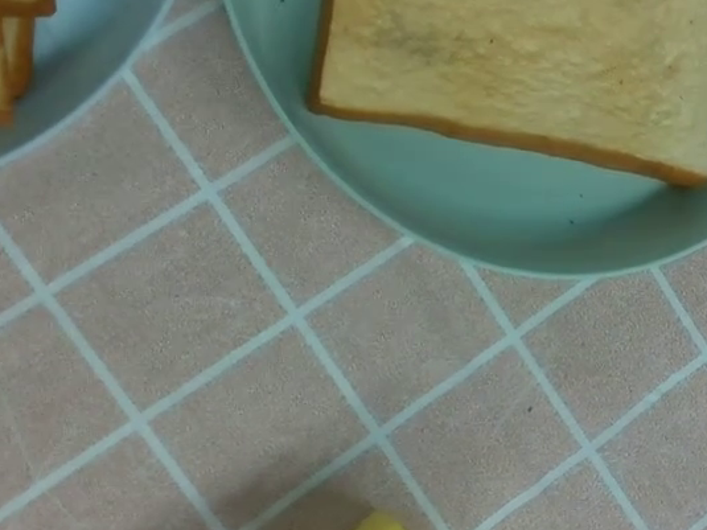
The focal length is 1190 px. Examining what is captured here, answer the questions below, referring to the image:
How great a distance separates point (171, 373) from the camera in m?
0.320

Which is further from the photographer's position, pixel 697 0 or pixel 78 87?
pixel 697 0

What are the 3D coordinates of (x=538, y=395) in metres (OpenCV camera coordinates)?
(0.053, 0.038, 0.338)

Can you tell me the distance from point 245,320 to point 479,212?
2.82 inches

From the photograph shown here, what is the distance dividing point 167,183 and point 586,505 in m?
0.148

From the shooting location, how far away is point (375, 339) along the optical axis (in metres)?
0.330

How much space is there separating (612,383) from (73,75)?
16.8cm

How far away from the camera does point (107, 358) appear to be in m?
0.317

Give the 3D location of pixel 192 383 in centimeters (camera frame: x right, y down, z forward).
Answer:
(-4.2, 3.1, 32.1)

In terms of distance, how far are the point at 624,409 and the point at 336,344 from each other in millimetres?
87

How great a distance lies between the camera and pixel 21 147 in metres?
0.293

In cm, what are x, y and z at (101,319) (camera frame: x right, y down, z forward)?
(-6.4, 1.4, 31.8)

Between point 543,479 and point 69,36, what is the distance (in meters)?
0.173

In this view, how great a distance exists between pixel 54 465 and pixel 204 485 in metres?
0.037

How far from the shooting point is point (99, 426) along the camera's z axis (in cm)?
31.6

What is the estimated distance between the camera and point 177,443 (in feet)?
1.047

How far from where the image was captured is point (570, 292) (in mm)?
342

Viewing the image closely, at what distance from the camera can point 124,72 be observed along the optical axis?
32.3 cm

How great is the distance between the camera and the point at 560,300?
341 mm

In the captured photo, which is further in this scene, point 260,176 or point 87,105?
point 260,176

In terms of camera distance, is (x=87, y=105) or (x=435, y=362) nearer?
(x=87, y=105)
